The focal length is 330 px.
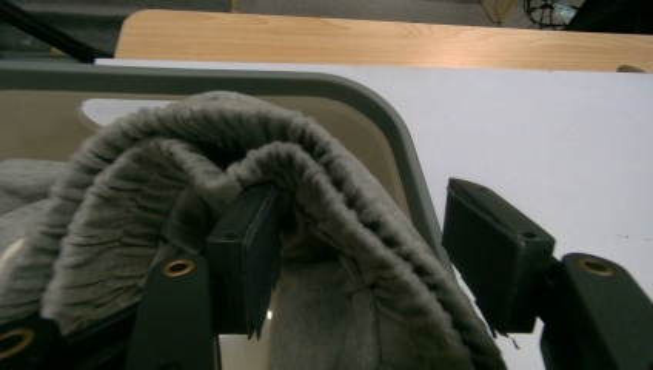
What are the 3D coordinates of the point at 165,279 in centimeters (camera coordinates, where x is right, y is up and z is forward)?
(-2.9, -1.7, 6.1)

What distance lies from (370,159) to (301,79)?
1.96 inches

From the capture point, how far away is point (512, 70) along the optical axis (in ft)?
1.047

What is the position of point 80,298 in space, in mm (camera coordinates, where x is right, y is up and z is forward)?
(-70, -33, 95)

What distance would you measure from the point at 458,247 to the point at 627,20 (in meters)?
1.574

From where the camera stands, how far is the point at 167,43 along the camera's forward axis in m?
0.298

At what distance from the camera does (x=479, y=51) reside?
360mm

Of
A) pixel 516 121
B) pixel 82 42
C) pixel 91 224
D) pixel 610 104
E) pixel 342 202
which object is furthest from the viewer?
pixel 82 42

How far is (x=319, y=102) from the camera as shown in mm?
156

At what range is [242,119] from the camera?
0.275ft

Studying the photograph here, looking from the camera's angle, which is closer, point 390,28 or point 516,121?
point 516,121

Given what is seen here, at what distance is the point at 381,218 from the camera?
0.067 metres

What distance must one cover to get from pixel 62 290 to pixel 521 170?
0.921ft

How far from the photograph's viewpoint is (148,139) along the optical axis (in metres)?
0.092

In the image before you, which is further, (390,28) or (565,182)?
(390,28)

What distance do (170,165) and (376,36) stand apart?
0.303 m

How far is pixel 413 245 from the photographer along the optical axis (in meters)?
0.066

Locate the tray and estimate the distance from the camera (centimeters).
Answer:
[231,82], 14.2 centimeters

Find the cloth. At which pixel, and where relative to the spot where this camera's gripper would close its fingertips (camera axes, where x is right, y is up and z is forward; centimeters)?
[122, 185], offset (-7.0, 0.6, -1.6)
